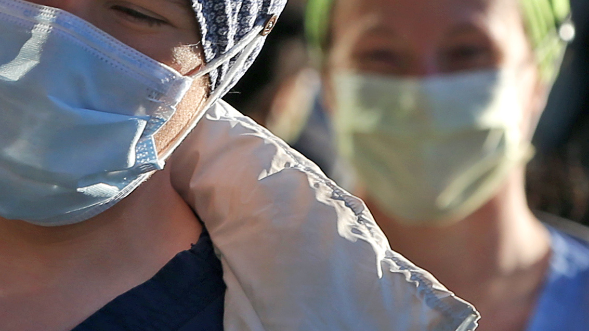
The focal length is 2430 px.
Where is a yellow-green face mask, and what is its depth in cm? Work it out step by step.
Position in the image: (430, 138)
Edges: (337, 138), (529, 142)
Size in the image = √((529 - 337)² + (142 - 138)²) = 192 px
True size ≈ 13.5 cm
Distance = focal length × true size / size in the image = 2430 × 13.5 / 192 = 170.9 cm
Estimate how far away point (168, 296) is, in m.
1.218
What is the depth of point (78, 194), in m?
1.199
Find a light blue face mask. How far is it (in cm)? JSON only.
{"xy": [51, 108], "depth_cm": 117.6}
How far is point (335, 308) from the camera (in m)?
1.193
